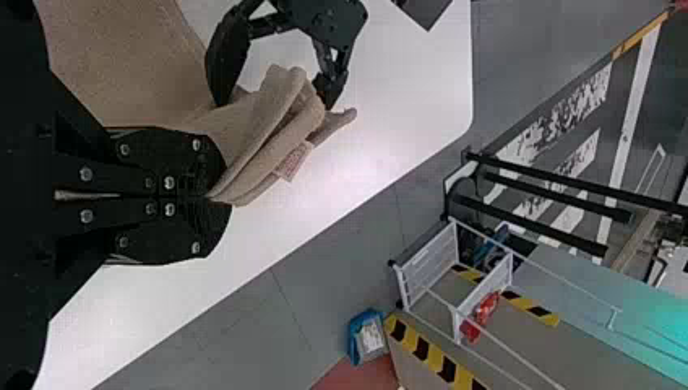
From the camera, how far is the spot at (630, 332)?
The spot at (630, 332) sits about 75.4 inches away.
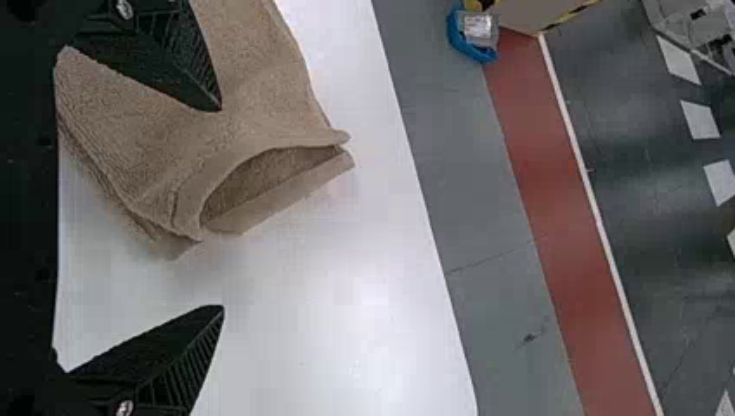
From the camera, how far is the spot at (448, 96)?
The spot at (448, 96) sits about 71.5 inches away.
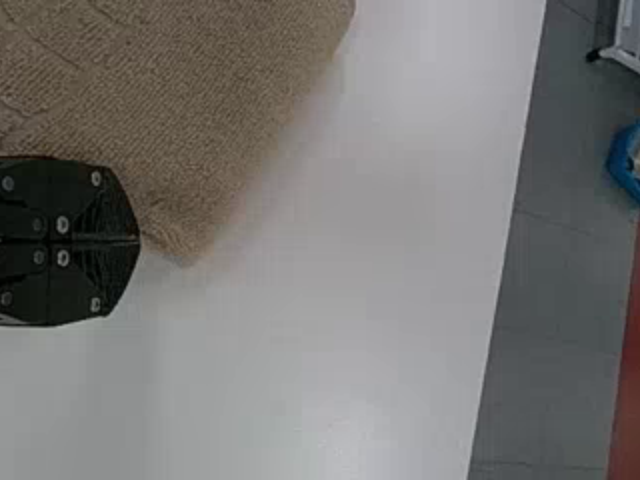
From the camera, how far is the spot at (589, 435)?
The spot at (589, 435) sits about 65.4 inches away.
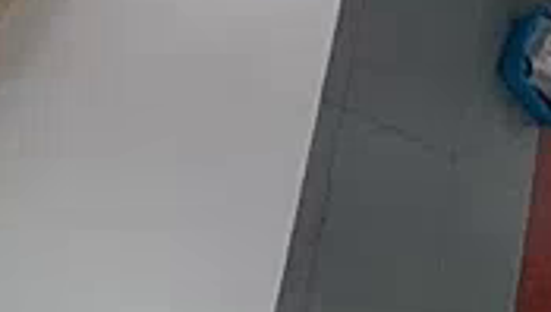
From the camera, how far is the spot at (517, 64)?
The spot at (517, 64) sits about 75.5 inches away.
